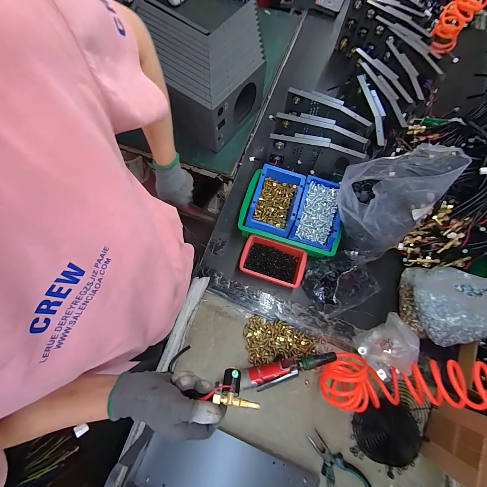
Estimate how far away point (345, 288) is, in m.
0.551
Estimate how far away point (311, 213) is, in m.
0.535
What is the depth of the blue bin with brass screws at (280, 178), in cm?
56.7
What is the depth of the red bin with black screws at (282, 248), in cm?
59.3
